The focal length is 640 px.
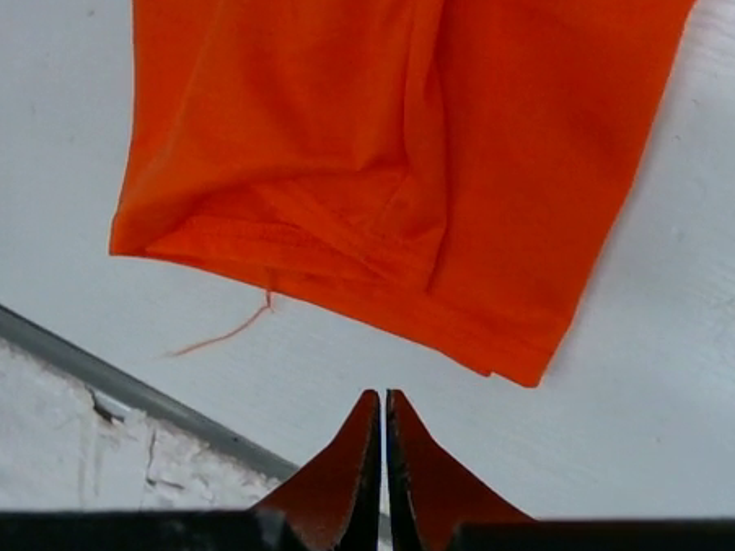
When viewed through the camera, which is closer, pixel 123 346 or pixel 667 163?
pixel 667 163

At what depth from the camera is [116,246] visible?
0.946ft

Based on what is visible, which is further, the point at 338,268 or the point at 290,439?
the point at 290,439

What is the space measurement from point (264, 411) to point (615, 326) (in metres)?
0.164

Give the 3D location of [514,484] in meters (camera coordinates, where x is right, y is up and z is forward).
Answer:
(0.062, -0.089, 0.265)

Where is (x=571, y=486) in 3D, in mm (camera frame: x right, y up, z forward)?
(84, -87, 256)

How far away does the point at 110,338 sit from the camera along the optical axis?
0.327 metres

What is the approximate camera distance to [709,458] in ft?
0.760

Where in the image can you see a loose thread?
(235, 331)

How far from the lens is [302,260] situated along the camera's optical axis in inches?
10.36

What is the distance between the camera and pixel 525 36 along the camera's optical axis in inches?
8.38

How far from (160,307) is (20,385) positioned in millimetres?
108

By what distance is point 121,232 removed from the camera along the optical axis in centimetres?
28.3

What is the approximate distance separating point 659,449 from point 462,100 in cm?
15.1

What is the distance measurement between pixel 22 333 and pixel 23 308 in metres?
0.015

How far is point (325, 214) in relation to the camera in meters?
0.256

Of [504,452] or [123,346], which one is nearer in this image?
[504,452]

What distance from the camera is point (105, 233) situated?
0.308 m
